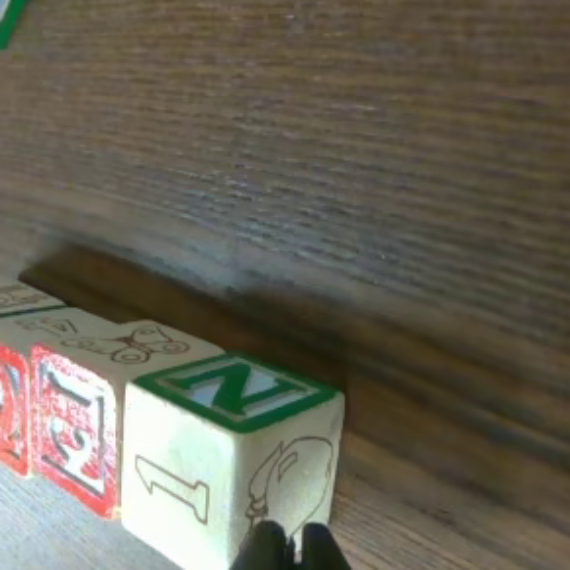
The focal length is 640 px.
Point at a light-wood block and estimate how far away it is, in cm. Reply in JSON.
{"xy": [236, 422], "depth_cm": 10.2}
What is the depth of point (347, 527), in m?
0.126
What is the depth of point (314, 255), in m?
0.122
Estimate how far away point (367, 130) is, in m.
0.112
